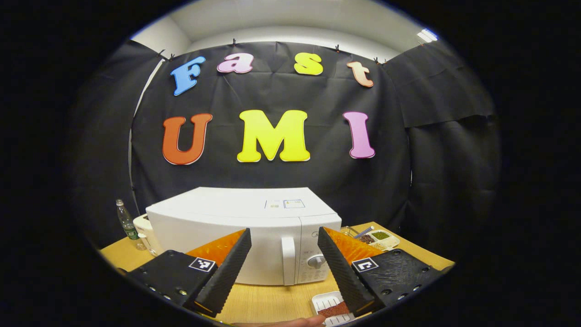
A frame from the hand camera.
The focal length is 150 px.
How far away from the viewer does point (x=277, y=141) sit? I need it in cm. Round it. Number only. 65
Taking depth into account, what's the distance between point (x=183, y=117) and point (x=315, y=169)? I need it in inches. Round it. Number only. 29
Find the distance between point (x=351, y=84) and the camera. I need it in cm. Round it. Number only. 71
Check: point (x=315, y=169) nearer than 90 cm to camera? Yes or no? Yes
